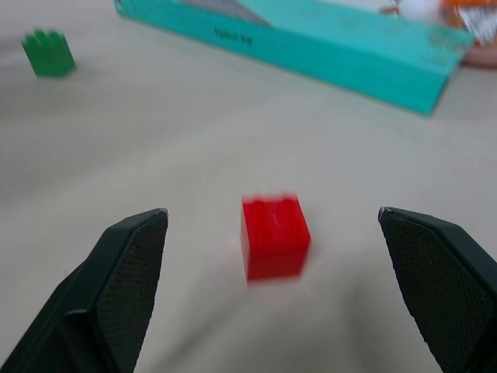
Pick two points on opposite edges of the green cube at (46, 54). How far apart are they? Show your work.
Physical size ≈ 4.1 cm
Opposite edges: (29, 62), (67, 45)
Size in the image = √((67 - 29)² + (62 - 45)²) = 42 px
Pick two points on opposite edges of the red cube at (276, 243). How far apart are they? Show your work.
Physical size ≈ 4.1 cm
Opposite edges: (271, 198), (280, 277)
Size in the image = √((280 - 271)² + (277 - 198)²) = 80 px
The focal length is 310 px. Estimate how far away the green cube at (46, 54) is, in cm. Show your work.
Depth = focal length × physical size / size in the image = 310 × 4.1 / 42 = 30.3 cm
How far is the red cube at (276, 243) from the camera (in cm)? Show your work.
Depth = focal length × physical size / size in the image = 310 × 4.1 / 80 = 15.9 cm
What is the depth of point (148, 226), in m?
0.083
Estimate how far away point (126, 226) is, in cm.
7.7
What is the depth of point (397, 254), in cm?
9.0
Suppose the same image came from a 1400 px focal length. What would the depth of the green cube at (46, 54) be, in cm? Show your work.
Depth = focal length × physical size / size in the image = 1400 × 4.1 / 42 = 136.7 cm
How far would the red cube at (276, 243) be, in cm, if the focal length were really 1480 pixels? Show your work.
Depth = focal length × physical size / size in the image = 1480 × 4.1 / 80 = 75.8 cm
